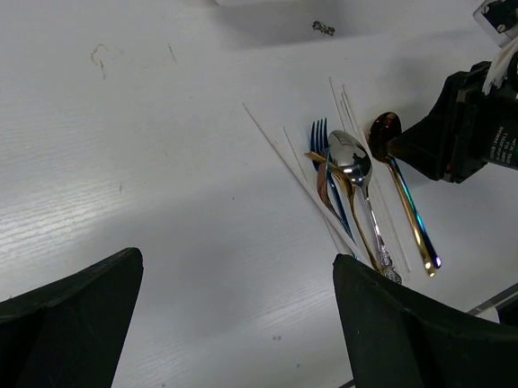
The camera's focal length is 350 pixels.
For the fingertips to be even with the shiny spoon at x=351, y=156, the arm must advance 22 cm.
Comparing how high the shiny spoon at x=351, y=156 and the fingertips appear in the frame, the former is higher.
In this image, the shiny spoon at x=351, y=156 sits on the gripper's right.
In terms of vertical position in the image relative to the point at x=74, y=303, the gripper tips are further up.
